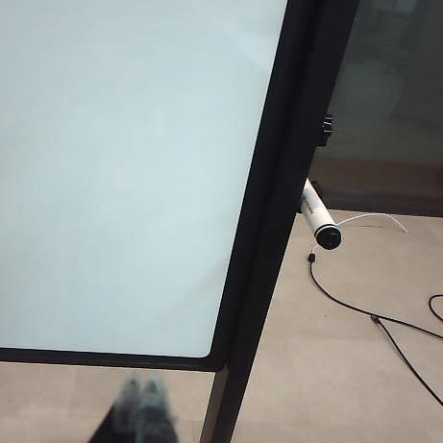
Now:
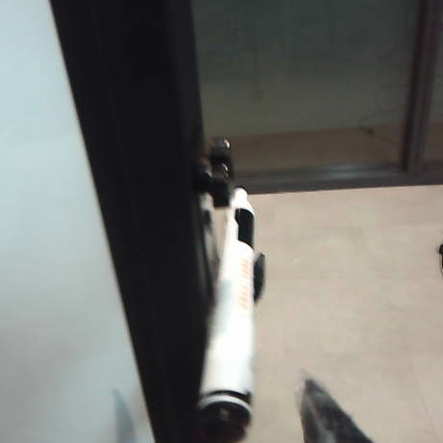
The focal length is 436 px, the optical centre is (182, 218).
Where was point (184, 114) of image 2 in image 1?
[327, 96]
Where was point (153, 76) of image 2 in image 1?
[325, 76]
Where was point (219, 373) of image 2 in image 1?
[325, 219]
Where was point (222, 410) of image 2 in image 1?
[332, 231]
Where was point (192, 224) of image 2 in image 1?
[311, 151]
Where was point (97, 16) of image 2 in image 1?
[309, 45]
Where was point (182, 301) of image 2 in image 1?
[289, 194]
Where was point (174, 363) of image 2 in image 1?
[268, 234]
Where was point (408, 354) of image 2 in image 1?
[284, 336]
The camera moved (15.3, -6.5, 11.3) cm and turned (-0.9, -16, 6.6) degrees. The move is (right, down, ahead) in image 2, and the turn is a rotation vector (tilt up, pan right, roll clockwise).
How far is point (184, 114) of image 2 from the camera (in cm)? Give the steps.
Same point in image 1: (327, 96)
Lens distortion: small
With the camera's turn undone = (327, 96) rotated by (0.9, 16, -6.6) degrees = (462, 44)
Shift in x = 462 - 184 = 278 px
Pixels from centre = 462 - 182 = 280 px
Depth = (focal length × move right - pixels from centre × move ahead) / shift = (436 × 15.3 - 280 × 11.3) / 278 = (6670.8 - 3164) / 278 = 3506.8 / 278 = 12.6 cm
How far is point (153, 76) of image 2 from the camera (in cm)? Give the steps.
Same point in image 1: (325, 76)
Lens distortion: small
With the camera's turn undone = (325, 76) rotated by (0.9, 16, -6.6) degrees = (457, 22)
Shift in x = 457 - 153 = 304 px
Pixels from centre = 457 - 182 = 275 px
Depth = (focal length × move right - pixels from centre × move ahead) / shift = (436 × 15.3 - 275 × 11.3) / 304 = (6670.8 - 3107.5) / 304 = 3563.3 / 304 = 11.7 cm
